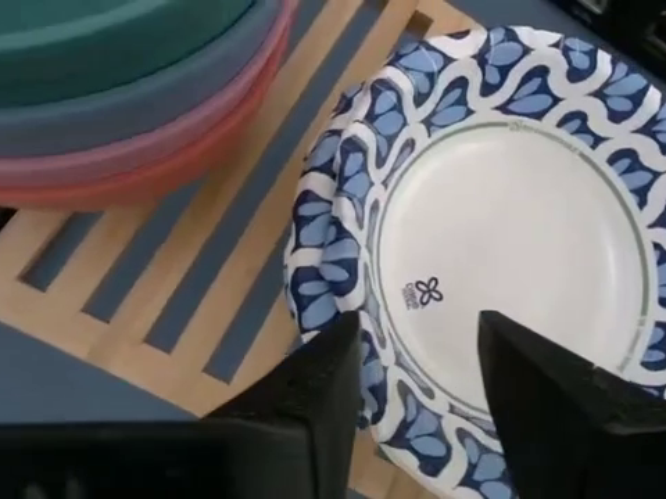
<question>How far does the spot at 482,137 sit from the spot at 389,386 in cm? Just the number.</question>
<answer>12.0</answer>
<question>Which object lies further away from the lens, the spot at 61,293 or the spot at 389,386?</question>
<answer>spot at 61,293</answer>
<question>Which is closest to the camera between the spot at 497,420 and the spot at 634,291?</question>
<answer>spot at 497,420</answer>
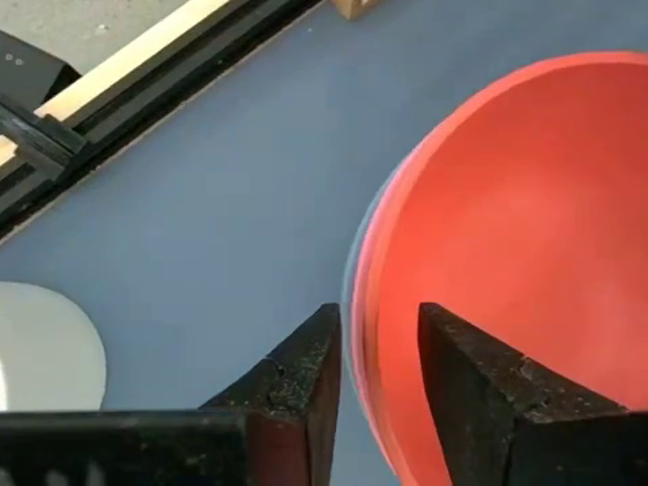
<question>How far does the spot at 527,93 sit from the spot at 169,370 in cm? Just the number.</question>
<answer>20.5</answer>
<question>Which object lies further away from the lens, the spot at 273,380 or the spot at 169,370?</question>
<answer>spot at 169,370</answer>
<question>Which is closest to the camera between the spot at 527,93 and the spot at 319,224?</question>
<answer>spot at 527,93</answer>
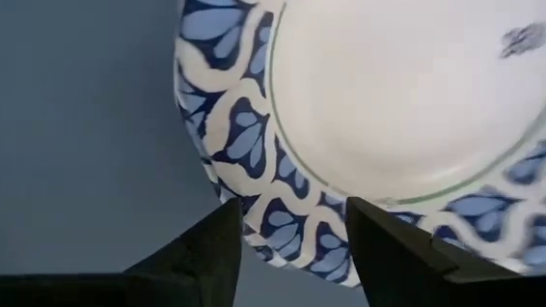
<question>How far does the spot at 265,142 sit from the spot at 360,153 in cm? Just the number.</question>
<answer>4.4</answer>
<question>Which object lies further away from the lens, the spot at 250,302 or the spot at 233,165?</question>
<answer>spot at 250,302</answer>
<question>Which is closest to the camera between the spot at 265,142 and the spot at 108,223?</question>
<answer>spot at 265,142</answer>
